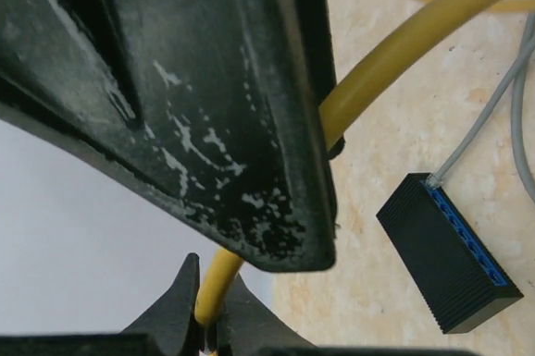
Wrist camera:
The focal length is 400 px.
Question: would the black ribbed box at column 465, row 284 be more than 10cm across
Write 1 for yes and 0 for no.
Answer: 0

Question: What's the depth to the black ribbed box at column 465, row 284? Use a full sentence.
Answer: The estimated depth of the black ribbed box at column 465, row 284 from the camera is 13.0in.

